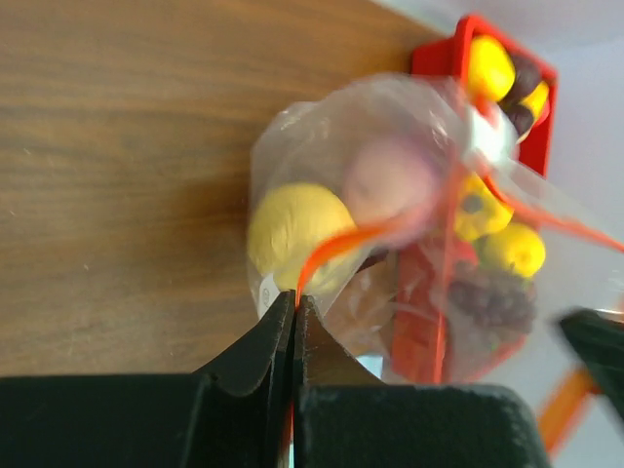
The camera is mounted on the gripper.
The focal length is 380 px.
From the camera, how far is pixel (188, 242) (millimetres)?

around 292 millimetres

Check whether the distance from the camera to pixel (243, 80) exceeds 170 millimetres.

yep

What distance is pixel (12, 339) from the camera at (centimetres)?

around 22.5 centimetres

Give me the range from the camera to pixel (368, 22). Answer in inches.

around 15.3 inches

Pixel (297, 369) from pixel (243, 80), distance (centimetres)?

around 27.9 centimetres

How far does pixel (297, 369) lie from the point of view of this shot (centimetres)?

around 7.8 centimetres

